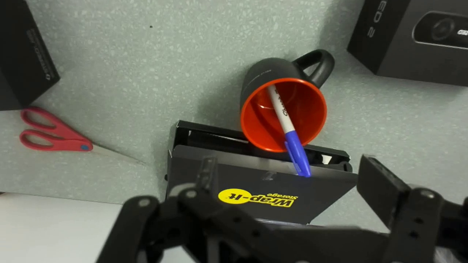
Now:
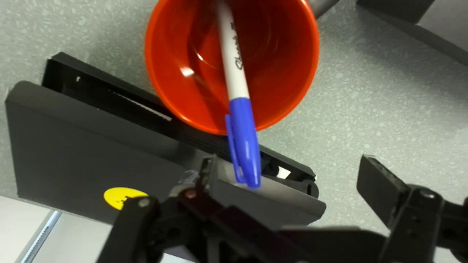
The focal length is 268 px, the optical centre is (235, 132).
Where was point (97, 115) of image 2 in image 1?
[214, 153]
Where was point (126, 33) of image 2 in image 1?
[213, 101]
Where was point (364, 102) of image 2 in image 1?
[371, 101]
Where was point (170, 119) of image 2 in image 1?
[247, 142]
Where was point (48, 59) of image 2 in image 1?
[176, 127]
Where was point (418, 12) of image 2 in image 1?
[376, 67]
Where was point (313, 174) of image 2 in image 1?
[347, 155]
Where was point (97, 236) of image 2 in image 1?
hidden
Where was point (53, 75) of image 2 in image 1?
[181, 135]
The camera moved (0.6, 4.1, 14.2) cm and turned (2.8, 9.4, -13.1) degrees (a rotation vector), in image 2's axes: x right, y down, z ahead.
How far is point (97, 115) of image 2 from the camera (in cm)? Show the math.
Match in image 1: (214, 153)
Lens distortion: small
Without the rotation = (214, 153) rotated by (-2.8, -9.4, 13.1) degrees = (163, 156)
Shift in x = 163 - 97 = 66 px
Pixels from centre = 163 - 235 = -72 px
Depth = (focal length × move right - pixels from centre × move ahead) / shift = (268 × 0.6 - (-72) × 14.2) / 66 = (160.8 - (-1022.4)) / 66 = 1183.2 / 66 = 17.9 cm
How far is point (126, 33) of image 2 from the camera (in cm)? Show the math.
Match in image 1: (213, 101)
Lens distortion: small
Without the rotation = (213, 101) rotated by (-2.8, -9.4, 13.1) degrees = (175, 104)
Shift in y = 104 - 33 = 71 px
Pixels from centre = 104 - 132 = -28 px
Depth = (focal length × move down - pixels from centre × move ahead) / shift = (268 × 4.1 - (-28) × 14.2) / 71 = (1098.8 - (-397.6)) / 71 = 1496.4 / 71 = 21.1 cm
